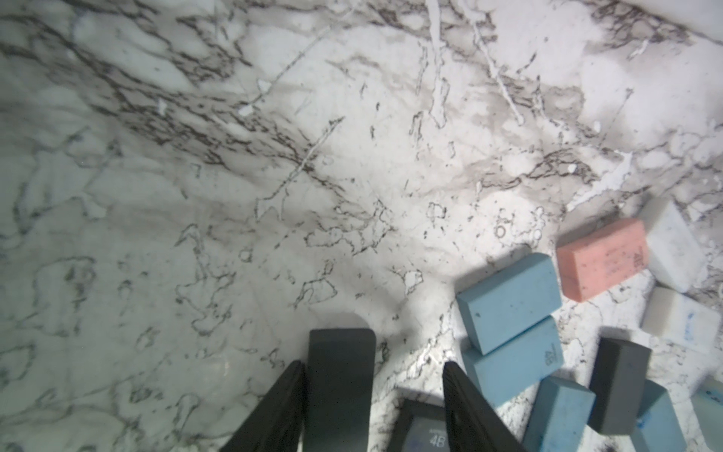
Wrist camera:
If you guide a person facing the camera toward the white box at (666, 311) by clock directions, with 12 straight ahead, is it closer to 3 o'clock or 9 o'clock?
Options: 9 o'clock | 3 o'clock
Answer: 9 o'clock
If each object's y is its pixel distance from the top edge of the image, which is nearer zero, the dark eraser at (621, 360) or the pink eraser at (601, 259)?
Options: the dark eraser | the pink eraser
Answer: the pink eraser
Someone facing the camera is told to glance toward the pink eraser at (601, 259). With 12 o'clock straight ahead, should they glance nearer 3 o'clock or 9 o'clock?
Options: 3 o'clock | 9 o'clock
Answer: 9 o'clock
